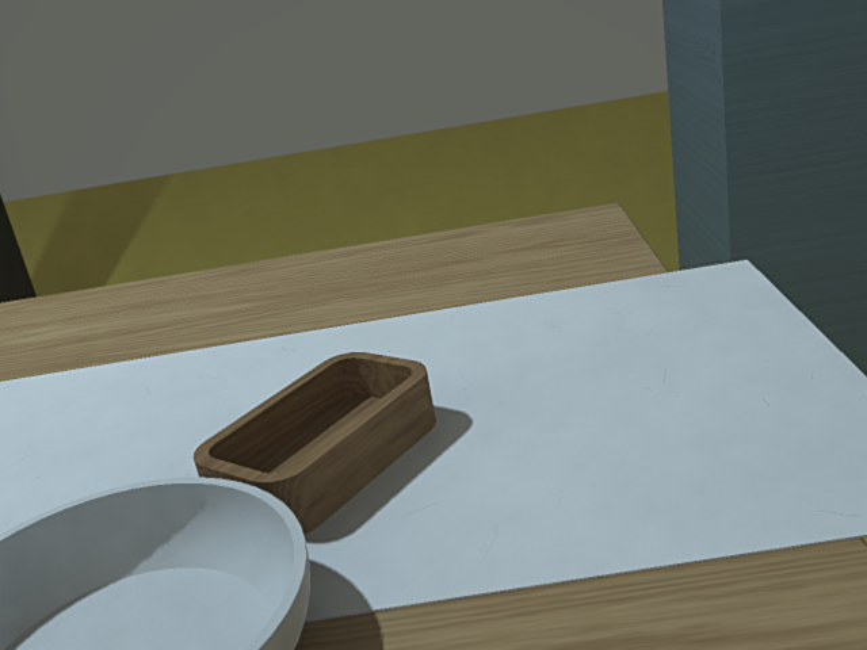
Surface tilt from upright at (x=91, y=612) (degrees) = 90
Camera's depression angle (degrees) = 23
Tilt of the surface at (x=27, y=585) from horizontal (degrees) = 59
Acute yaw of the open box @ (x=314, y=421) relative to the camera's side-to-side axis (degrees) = 55
